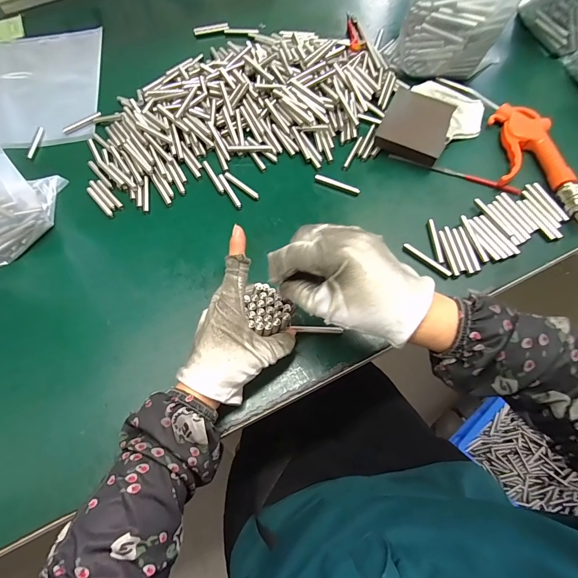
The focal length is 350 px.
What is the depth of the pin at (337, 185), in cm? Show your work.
Endpoints: (314, 176), (359, 193)
Physical size ≈ 6.1 cm
Apparent size = sqrt((359 - 314)^2 + (193 - 176)^2) = 48 px
Depth = focal length * physical size / apparent size = 350 * 6.1 / 48 = 44.5 cm
